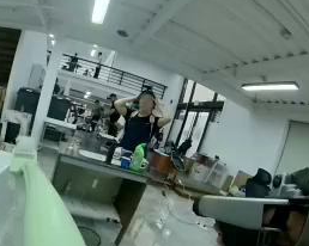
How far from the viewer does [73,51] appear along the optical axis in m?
8.526

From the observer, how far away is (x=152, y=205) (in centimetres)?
292.8

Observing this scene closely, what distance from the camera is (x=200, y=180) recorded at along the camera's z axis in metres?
5.600

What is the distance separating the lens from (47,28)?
3.306 meters

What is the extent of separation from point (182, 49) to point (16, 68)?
11.758ft

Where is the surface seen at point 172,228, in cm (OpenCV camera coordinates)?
(33.4, 140.2, 237.1)

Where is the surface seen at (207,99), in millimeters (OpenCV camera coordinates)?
(2291, -1003, 8549)

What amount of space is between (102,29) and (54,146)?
2.681 m

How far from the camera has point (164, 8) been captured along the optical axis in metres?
2.687

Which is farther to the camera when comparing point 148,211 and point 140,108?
point 148,211

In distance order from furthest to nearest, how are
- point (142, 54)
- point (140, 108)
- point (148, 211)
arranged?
point (142, 54) → point (148, 211) → point (140, 108)

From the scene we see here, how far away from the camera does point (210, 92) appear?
850.8 centimetres

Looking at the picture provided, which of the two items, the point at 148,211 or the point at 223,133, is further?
the point at 223,133

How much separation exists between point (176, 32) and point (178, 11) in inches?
24.08

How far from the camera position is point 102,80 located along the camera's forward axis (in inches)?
350.20

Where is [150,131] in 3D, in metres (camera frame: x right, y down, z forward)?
(-0.043, 0.096, 2.059)

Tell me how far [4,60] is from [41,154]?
3.159 metres

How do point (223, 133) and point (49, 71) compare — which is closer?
point (49, 71)

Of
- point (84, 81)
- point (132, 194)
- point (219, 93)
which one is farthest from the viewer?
point (84, 81)

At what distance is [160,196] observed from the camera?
140.85 inches

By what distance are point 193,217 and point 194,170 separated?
9.093 feet

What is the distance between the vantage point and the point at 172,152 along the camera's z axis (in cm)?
426.2

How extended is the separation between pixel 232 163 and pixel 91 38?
5239mm
